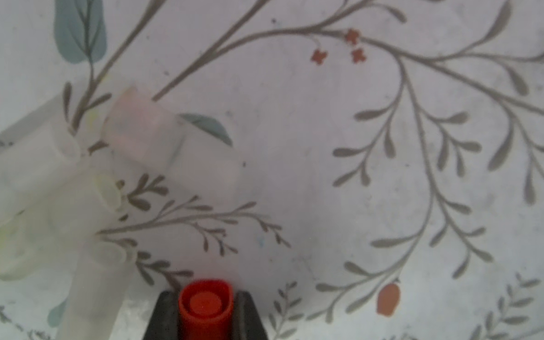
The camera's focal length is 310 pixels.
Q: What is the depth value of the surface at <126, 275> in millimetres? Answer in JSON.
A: {"answer_mm": 92}
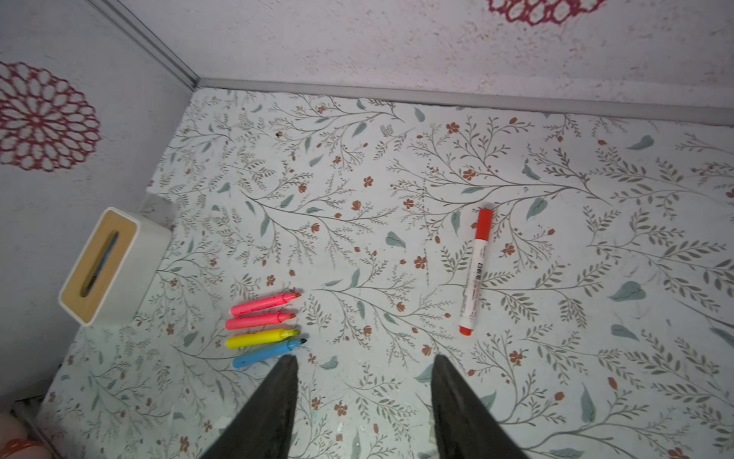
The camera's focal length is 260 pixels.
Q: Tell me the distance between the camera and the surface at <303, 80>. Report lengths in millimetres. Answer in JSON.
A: {"answer_mm": 526}
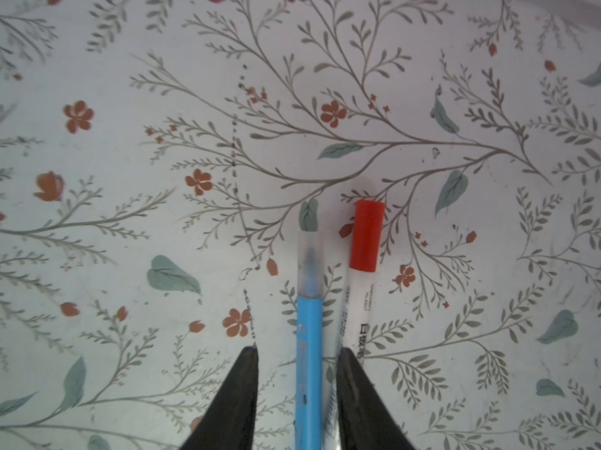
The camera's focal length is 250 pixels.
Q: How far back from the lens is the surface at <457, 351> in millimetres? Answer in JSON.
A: {"answer_mm": 168}
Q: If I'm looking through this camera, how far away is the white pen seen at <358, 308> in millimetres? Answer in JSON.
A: {"answer_mm": 144}
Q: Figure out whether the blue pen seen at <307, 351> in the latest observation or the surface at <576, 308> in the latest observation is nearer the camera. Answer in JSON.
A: {"answer": "blue pen seen at <307, 351> in the latest observation"}
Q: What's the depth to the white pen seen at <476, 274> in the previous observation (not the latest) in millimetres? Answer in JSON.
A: {"answer_mm": 308}
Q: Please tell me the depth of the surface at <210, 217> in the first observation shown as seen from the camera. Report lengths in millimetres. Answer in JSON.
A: {"answer_mm": 92}
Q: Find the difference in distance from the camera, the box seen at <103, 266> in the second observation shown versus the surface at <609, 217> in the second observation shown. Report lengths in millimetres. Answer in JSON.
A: {"answer_mm": 157}
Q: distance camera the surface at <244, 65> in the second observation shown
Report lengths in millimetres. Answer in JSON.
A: {"answer_mm": 547}
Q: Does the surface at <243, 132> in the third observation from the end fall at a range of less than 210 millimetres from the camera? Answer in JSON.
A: {"answer": true}
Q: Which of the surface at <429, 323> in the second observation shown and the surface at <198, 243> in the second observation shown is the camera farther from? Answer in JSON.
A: {"answer": "surface at <198, 243> in the second observation shown"}
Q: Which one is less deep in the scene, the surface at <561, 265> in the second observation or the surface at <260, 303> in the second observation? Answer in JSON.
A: {"answer": "surface at <561, 265> in the second observation"}
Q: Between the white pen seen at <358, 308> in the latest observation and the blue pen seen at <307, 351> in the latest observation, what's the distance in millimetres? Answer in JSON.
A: {"answer_mm": 37}
